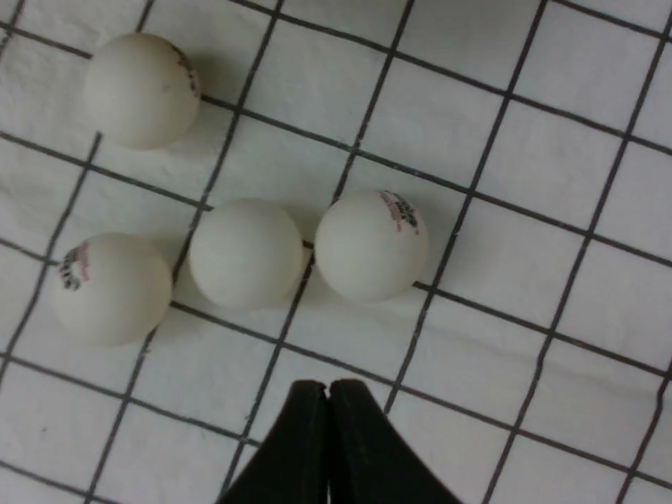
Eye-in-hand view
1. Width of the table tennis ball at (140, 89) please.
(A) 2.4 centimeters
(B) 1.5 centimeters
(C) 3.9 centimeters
C
